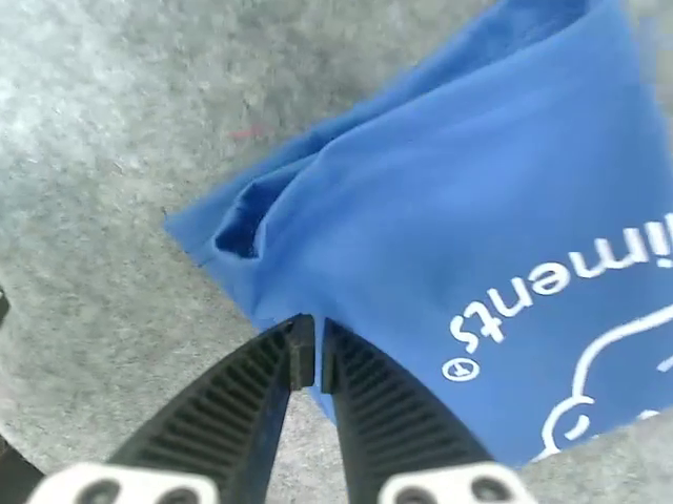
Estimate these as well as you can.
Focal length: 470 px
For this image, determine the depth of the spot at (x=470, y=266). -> about 0.161 meters
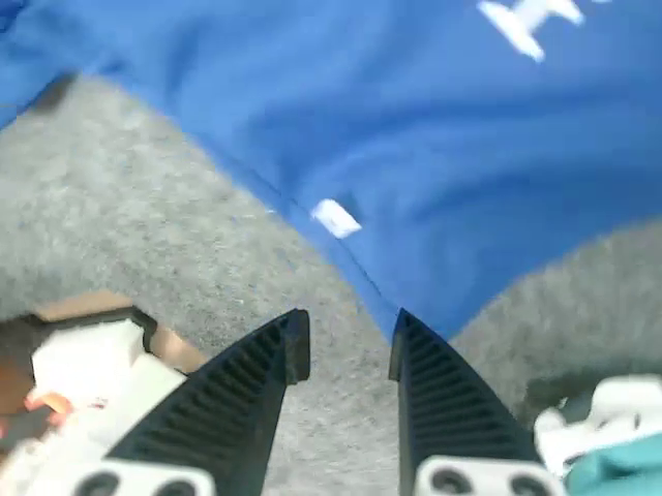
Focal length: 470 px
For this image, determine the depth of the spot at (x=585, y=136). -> about 0.154 meters
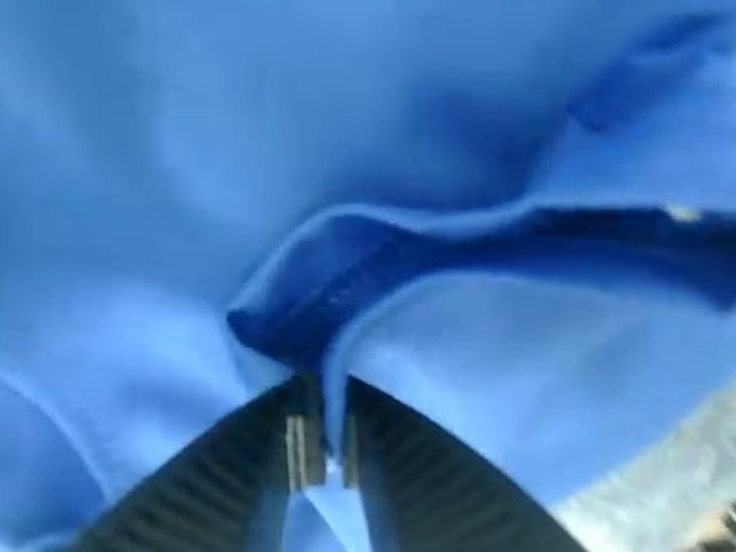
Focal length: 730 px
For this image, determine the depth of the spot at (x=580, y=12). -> about 0.113 meters
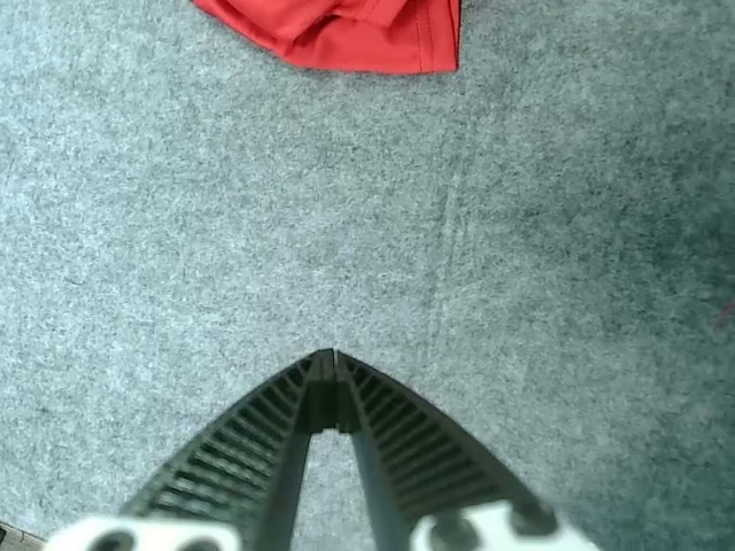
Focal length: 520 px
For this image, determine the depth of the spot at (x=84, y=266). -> about 0.308 meters
